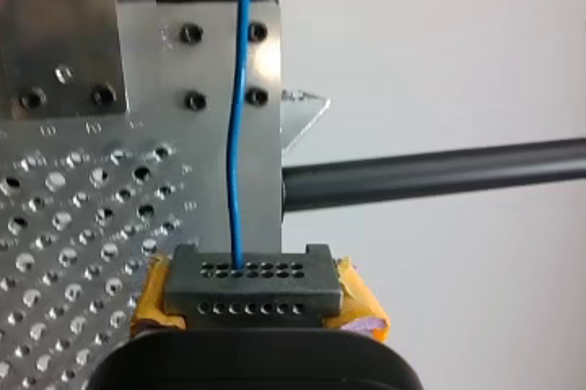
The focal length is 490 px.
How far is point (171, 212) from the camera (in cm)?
25.1
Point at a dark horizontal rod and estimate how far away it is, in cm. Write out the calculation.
Position in the image: (435, 173)
Edge pixels: (432, 152), (437, 194)
Span in the image = √((437 − 432)² + (194 − 152)²) = 42 px
Physical span ≈ 2.8 cm
Depth = focal length × physical span ÷ span in the image = 490 × 2.8 ÷ 42 = 32.7 cm
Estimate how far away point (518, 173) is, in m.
0.324
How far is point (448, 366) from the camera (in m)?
0.380
